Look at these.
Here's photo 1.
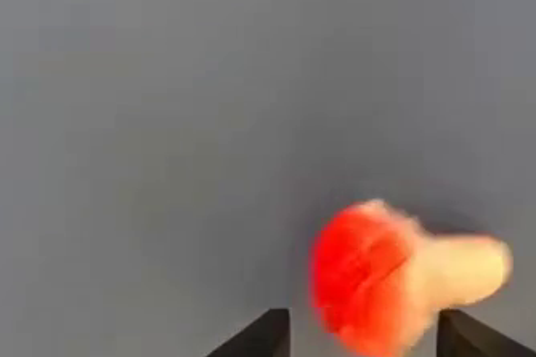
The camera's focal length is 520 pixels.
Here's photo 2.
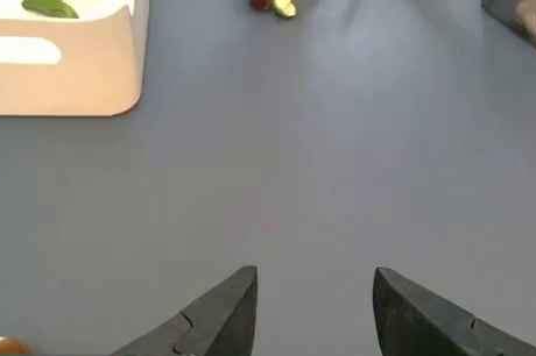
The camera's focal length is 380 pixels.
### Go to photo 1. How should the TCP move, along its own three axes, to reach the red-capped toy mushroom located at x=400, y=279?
The displacement from the fingertips to the red-capped toy mushroom located at x=400, y=279 in the end-effector frame is 1.2 cm right, 0.8 cm up and 1.0 cm forward.

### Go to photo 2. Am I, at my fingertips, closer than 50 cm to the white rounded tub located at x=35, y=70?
yes

